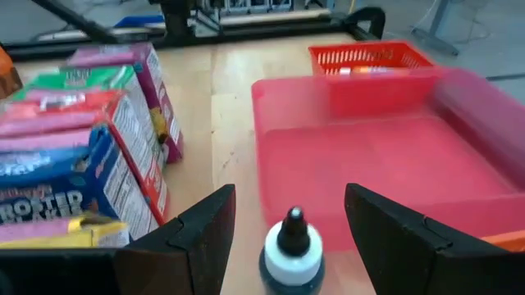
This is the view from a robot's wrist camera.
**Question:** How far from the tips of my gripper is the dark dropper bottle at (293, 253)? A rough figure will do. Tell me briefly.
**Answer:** Something like 29 millimetres.

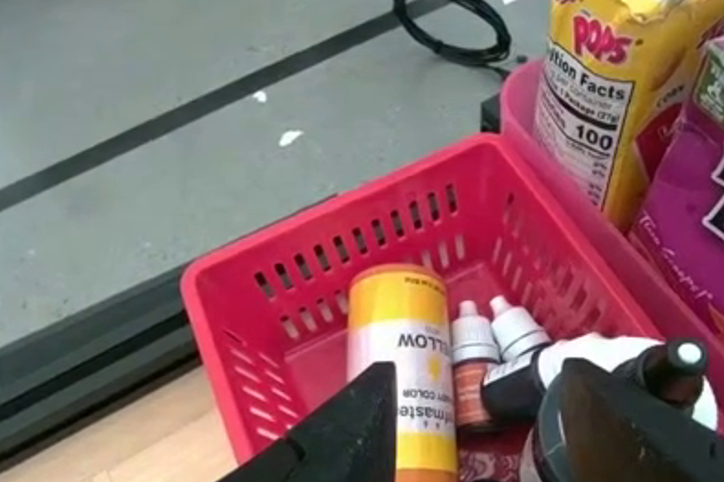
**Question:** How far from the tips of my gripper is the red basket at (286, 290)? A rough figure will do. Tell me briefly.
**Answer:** Something like 106 millimetres.

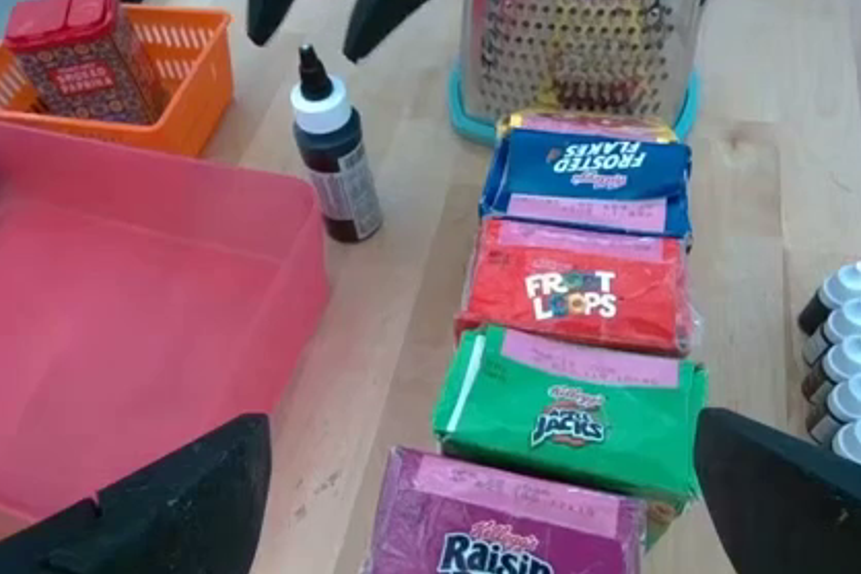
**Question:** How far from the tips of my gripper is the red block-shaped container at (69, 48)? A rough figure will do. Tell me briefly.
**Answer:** Something like 401 millimetres.

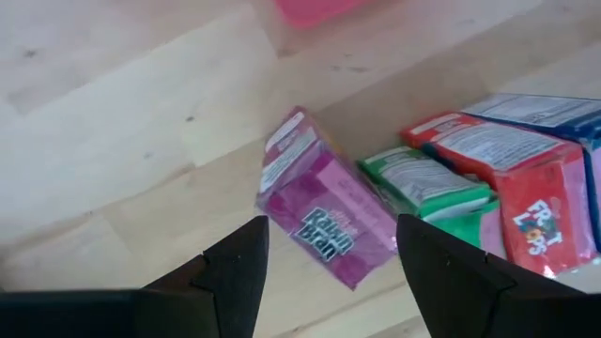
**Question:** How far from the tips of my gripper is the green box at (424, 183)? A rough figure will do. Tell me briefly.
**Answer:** Something like 83 millimetres.

